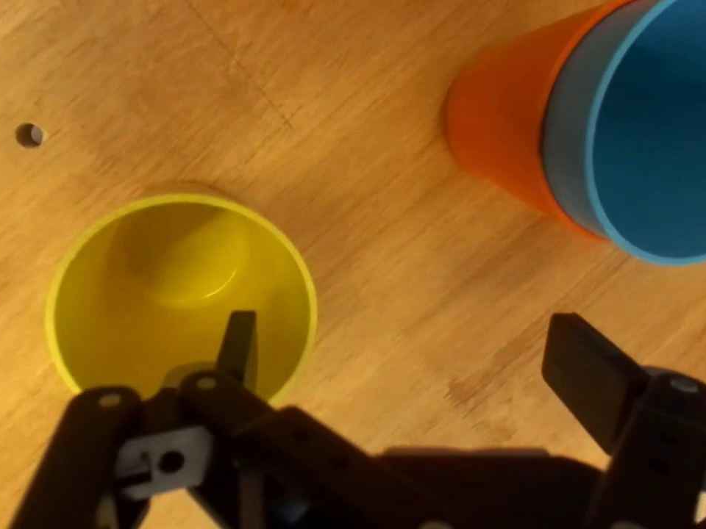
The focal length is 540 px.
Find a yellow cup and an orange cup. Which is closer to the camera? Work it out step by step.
Yellow cup: pixel (182, 259), depth ≈ 23.6 cm
Orange cup: pixel (503, 85), depth ≈ 18.6 cm
Comparison: 18.6 < 23.6
Closer to the camera: orange cup
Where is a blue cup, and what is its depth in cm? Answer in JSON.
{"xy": [653, 140], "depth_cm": 20.1}
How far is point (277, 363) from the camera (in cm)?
17.9
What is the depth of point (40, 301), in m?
0.23
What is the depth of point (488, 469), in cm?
9.2
